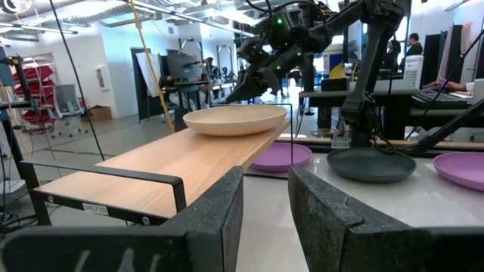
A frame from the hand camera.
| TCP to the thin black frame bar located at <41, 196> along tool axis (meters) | 0.125 |
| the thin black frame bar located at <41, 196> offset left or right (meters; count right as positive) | -0.228 |
